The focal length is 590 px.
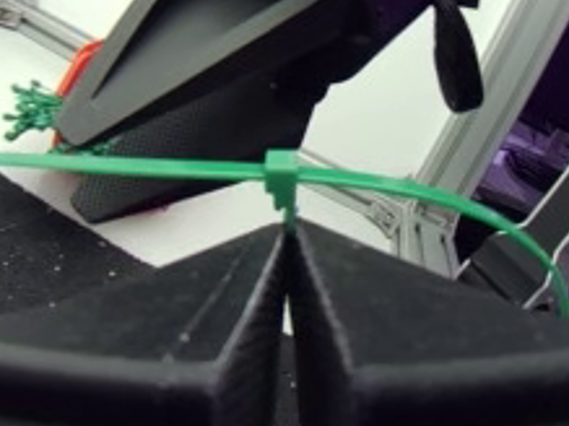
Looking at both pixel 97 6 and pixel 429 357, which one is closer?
pixel 429 357

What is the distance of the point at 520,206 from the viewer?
4.257 feet

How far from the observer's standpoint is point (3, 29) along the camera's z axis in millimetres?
791

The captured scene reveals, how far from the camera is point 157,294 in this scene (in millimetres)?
65

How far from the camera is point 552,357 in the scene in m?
0.042

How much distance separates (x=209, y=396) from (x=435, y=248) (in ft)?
2.380

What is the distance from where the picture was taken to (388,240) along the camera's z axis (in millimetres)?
787

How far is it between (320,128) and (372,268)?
77.0 centimetres

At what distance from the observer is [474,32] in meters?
0.748

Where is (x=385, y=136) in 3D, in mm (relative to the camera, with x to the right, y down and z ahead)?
(145, -107, 828)

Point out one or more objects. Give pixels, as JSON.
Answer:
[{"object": "strap", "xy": [388, 190]}]

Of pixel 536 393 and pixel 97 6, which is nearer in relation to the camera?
pixel 536 393

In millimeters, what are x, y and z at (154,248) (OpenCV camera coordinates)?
(-120, 35, 544)

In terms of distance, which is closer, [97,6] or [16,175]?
[16,175]

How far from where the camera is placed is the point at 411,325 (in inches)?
2.18

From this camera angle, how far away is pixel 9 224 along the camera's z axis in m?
0.447

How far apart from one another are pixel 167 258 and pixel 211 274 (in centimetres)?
47.6

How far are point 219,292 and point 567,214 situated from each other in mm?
387
